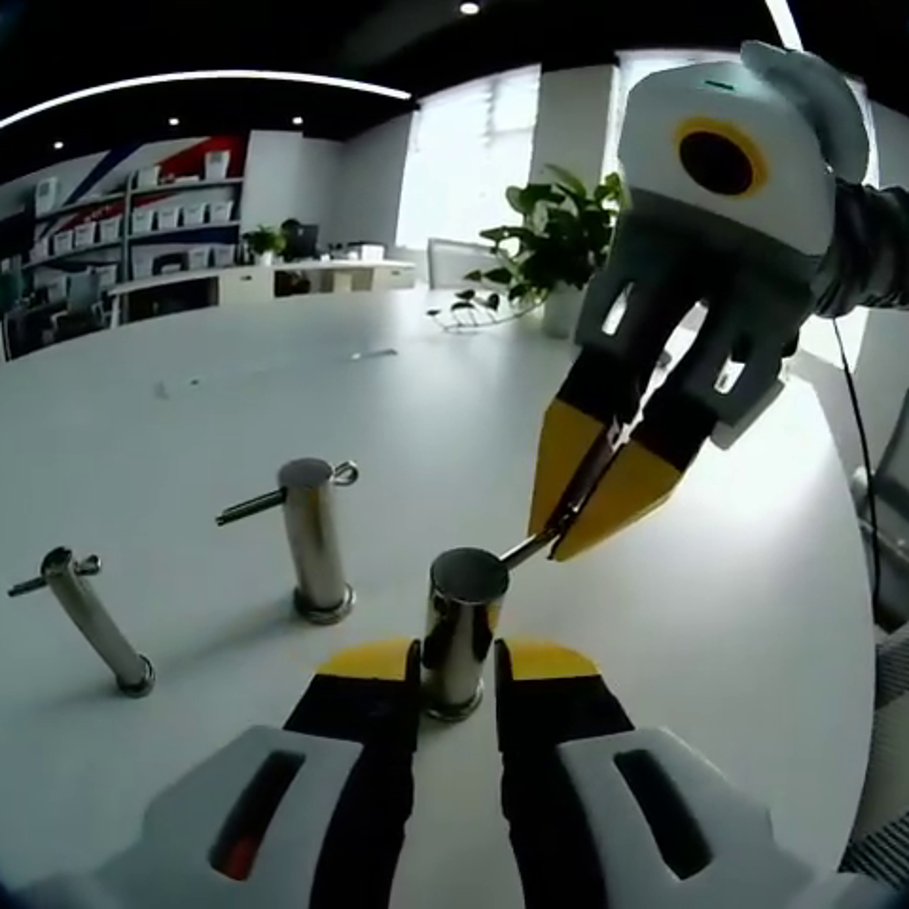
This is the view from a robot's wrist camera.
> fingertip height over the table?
The drop is 28 mm.
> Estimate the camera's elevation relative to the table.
The camera is at 136 mm.
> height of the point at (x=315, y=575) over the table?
It's 26 mm up.
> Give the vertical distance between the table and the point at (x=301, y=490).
Its height is 64 mm.
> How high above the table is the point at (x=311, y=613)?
Its height is 0 mm.
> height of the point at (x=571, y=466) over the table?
It's 77 mm up.
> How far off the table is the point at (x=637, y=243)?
Its height is 152 mm.
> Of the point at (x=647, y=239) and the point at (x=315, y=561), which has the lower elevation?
The point at (x=315, y=561) is lower.
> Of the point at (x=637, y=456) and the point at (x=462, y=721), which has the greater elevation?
It's the point at (x=637, y=456).
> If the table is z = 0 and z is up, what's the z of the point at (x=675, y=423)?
Its height is 98 mm.
